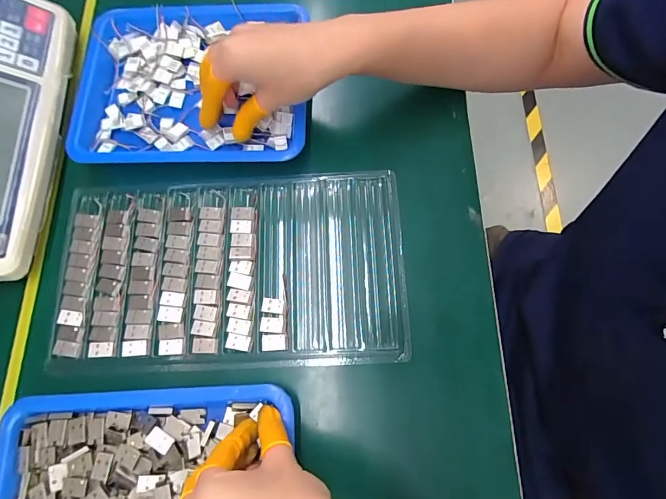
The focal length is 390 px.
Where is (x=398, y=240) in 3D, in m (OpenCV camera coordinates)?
(0.056, -0.008, 0.332)

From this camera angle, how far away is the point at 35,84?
355mm

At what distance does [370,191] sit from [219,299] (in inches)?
6.29

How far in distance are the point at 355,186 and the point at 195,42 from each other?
22.3 centimetres

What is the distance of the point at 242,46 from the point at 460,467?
1.142 feet

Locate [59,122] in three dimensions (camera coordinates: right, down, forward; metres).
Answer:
(-0.257, -0.119, 0.363)

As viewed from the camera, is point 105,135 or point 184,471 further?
point 105,135

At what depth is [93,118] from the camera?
367 mm

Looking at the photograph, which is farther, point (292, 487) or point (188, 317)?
point (188, 317)

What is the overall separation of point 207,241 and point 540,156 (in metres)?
1.15

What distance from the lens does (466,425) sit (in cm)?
29.1

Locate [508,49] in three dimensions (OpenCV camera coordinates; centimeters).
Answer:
(14.8, -16.9, 32.6)

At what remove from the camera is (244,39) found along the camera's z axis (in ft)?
0.92

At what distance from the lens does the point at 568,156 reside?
114.5 centimetres

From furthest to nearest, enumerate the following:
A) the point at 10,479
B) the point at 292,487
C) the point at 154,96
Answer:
the point at 154,96, the point at 10,479, the point at 292,487

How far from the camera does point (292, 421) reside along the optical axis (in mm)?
271

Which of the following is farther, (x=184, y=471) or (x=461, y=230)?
(x=461, y=230)

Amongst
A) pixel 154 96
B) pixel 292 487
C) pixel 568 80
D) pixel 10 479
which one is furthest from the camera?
pixel 154 96

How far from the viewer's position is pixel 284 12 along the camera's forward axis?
379 mm

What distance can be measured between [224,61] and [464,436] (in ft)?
1.09

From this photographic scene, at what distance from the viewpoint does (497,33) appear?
0.32 meters

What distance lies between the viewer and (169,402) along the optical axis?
285 mm

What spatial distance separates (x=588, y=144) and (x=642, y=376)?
1.11 metres
